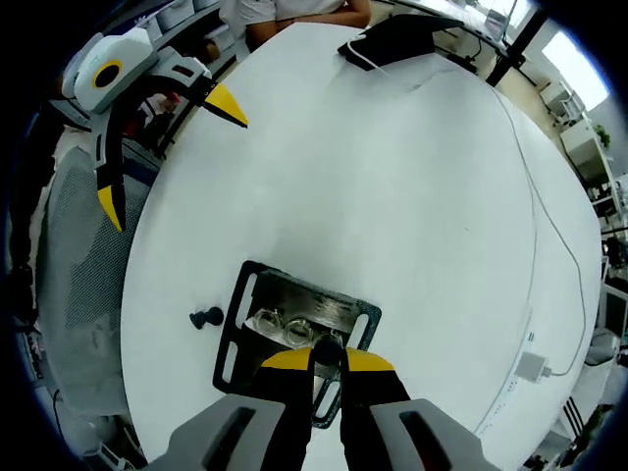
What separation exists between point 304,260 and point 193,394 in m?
0.224

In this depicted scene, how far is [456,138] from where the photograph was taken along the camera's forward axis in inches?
8.20

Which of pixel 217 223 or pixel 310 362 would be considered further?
pixel 217 223

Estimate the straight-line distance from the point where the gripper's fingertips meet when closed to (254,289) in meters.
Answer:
0.066

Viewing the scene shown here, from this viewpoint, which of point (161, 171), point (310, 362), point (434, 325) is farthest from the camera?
point (161, 171)

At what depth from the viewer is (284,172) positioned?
0.658 ft

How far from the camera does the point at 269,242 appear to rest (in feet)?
0.631

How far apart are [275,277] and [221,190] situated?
0.401ft

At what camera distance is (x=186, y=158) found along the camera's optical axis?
205 mm

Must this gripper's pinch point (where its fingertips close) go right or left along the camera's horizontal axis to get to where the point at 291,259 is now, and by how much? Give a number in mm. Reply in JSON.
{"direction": "left", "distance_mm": 33}

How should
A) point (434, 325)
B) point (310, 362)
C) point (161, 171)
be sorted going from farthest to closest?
1. point (161, 171)
2. point (434, 325)
3. point (310, 362)

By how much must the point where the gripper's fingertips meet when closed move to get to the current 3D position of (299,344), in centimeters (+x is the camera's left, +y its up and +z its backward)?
(2.0, -0.6, -0.9)

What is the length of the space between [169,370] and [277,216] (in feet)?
0.787

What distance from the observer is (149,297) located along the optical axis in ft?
0.608

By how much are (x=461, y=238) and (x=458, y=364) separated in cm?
14.8

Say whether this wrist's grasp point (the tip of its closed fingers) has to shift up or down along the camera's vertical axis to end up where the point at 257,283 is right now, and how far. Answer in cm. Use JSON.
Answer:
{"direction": "up", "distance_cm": 3.6}

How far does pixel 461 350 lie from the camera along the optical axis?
0.180m

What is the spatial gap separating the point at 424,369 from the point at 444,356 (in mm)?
27

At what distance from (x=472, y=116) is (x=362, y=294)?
1.064 feet

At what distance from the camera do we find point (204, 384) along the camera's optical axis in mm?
174

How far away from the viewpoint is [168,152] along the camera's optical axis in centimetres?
21.0

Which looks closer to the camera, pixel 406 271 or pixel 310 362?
pixel 310 362

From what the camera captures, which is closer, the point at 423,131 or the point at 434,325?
the point at 434,325

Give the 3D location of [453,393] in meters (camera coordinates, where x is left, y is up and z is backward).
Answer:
(-0.163, -0.181, -0.173)

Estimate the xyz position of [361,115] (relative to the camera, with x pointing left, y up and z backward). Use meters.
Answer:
(-0.046, 0.160, -0.210)

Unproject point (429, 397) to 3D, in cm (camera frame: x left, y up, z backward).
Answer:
(-12.4, -17.5, -17.4)

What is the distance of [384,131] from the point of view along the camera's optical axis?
0.679ft
